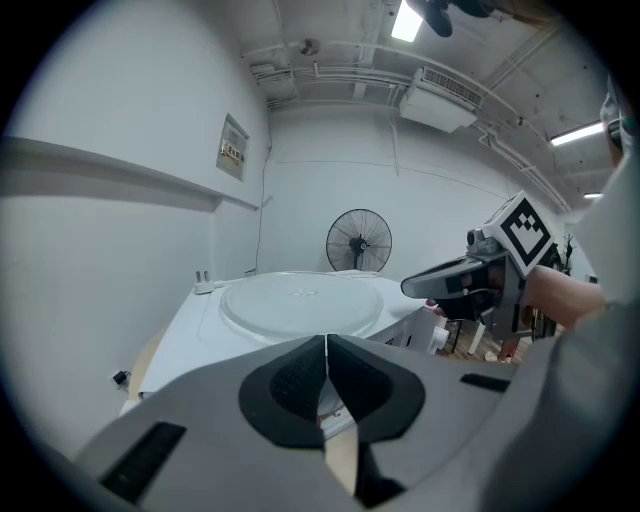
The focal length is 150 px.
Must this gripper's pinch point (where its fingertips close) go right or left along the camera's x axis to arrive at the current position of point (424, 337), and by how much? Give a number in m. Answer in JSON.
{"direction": "right", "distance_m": 0.170}

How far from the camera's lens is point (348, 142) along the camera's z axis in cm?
170.8

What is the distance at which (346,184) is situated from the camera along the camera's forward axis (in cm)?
179.6

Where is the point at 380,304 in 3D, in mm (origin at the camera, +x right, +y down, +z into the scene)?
(94, 72, 227)

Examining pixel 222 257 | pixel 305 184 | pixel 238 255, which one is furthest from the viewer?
pixel 305 184

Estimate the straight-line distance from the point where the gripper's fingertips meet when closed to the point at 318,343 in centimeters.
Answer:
2.2

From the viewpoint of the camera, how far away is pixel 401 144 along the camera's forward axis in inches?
65.49

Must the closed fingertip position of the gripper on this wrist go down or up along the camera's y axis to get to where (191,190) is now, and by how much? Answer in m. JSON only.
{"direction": "up", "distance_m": 0.592}

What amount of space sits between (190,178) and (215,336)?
1171 millimetres

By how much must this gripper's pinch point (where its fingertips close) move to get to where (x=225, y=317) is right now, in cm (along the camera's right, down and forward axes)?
(-13.0, 2.0, 5.5)

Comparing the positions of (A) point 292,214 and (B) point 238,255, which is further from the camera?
(A) point 292,214

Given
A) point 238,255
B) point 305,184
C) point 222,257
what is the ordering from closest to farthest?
1. point 222,257
2. point 238,255
3. point 305,184

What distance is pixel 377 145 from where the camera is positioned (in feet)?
5.55

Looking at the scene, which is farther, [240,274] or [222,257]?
[240,274]

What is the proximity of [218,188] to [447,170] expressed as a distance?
292.6cm

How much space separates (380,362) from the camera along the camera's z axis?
6.4 centimetres

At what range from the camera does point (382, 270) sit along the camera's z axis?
1913 millimetres

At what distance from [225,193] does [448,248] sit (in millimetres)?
2848

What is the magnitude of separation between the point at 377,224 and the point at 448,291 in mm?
1570

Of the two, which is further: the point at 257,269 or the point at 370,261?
the point at 257,269

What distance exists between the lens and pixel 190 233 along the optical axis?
0.96 meters

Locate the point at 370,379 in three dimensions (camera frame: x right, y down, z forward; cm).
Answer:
(2.5, 6.2, 6.3)

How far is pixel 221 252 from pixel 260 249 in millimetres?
656

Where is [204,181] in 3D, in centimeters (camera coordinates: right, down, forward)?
(-87.5, -58.5, 88.1)

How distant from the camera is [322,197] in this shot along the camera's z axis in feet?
6.00

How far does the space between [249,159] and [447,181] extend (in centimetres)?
270.5

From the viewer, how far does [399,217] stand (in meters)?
1.82
